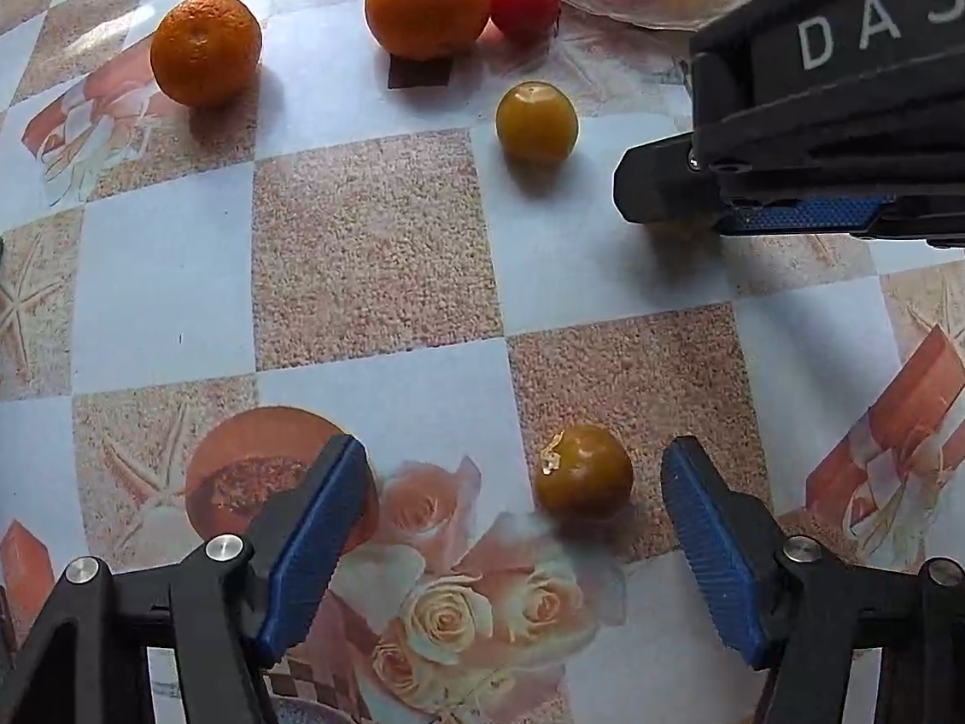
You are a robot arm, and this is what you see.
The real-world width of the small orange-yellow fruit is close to 2.2 centimetres.
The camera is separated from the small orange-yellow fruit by 10.7 centimetres.
